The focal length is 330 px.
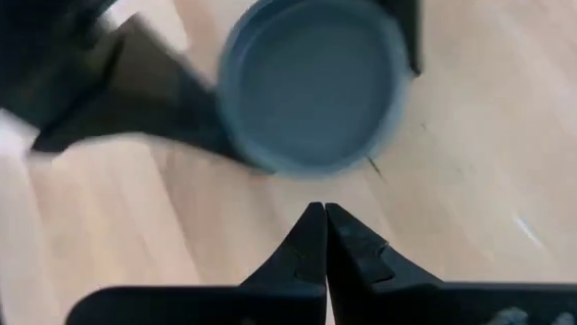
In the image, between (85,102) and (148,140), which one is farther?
(148,140)

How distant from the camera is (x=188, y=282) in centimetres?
16.1

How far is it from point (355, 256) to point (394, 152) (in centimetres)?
7.0

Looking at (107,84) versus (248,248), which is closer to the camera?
(107,84)

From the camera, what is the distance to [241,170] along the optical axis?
0.153 m

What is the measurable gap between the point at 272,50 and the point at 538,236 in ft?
0.366

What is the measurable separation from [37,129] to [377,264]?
9.0 centimetres

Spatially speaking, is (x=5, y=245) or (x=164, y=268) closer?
(x=164, y=268)

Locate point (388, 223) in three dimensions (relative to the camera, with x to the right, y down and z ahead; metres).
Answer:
(0.039, 0.024, 0.129)

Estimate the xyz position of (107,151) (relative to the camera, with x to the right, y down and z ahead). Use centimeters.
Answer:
(-10.0, -0.6, 18.4)

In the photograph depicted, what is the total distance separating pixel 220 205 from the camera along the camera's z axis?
0.157m

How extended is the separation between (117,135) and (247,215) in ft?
0.232

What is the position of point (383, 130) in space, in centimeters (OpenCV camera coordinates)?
(2.9, -1.0, 10.1)

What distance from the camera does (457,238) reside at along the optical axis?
0.395 feet

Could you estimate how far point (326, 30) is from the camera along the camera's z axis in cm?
11.0

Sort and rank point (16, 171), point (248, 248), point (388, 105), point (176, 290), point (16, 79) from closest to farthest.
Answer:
point (176, 290)
point (16, 79)
point (388, 105)
point (248, 248)
point (16, 171)

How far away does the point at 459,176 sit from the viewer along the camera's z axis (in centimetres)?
12.1

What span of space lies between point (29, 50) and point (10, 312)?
0.208 metres

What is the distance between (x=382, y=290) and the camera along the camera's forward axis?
5.6 centimetres

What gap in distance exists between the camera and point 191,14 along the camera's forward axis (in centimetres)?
16.9

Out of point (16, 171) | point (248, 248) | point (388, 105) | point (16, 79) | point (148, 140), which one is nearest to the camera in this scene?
point (16, 79)

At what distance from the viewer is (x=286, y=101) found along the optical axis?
114 mm

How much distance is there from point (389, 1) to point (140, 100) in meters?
0.077
